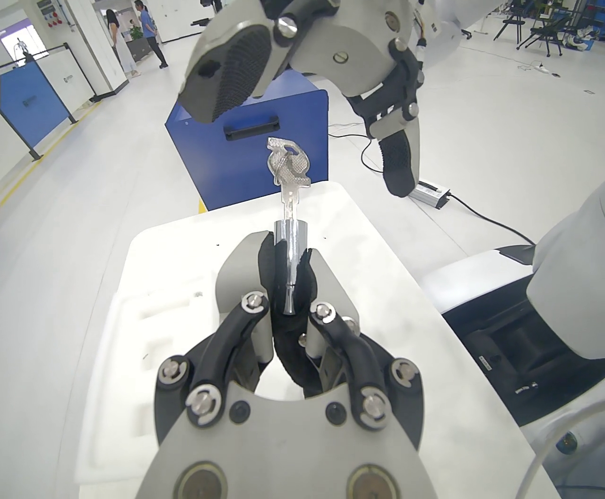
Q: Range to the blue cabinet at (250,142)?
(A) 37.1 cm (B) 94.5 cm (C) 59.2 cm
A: (C)
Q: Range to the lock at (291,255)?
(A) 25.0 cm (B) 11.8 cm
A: (B)
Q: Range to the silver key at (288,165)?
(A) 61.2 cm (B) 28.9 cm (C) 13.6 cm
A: (C)
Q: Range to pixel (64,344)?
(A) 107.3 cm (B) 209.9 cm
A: (A)
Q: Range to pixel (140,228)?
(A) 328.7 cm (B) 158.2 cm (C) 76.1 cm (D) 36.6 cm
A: (B)
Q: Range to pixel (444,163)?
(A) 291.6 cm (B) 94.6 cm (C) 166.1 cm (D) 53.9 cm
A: (C)
